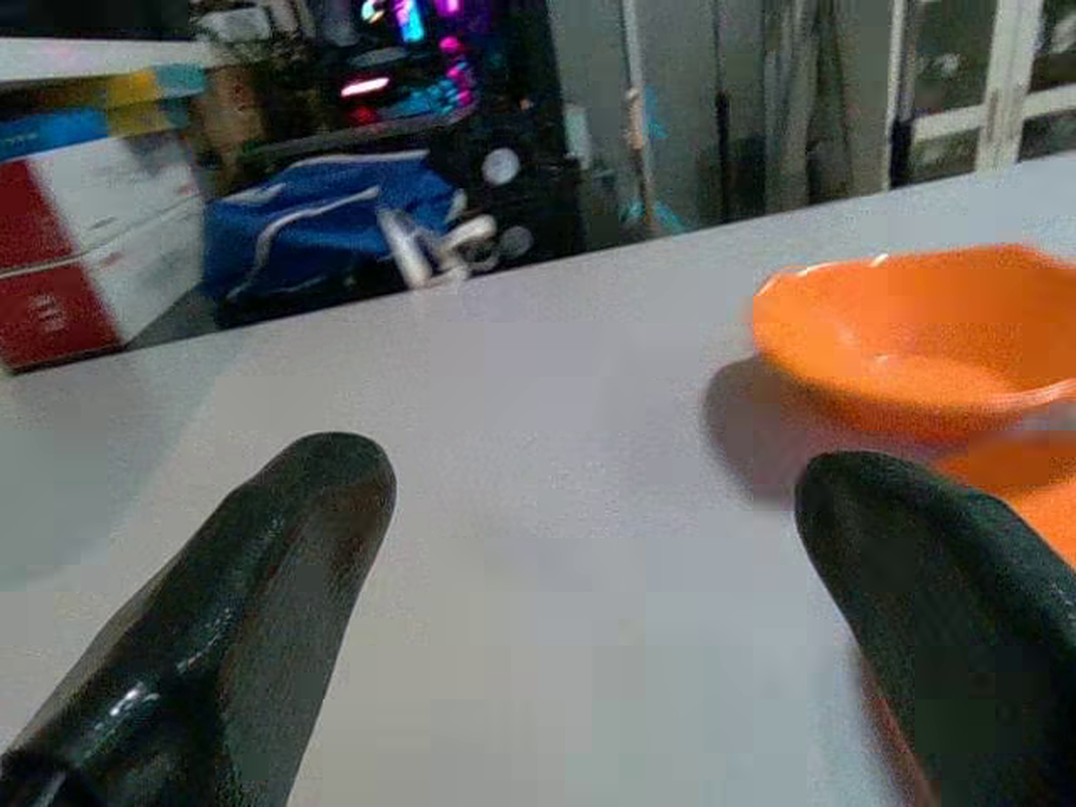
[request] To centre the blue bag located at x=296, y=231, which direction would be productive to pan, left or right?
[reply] left
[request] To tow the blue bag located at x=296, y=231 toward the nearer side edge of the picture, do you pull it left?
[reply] yes
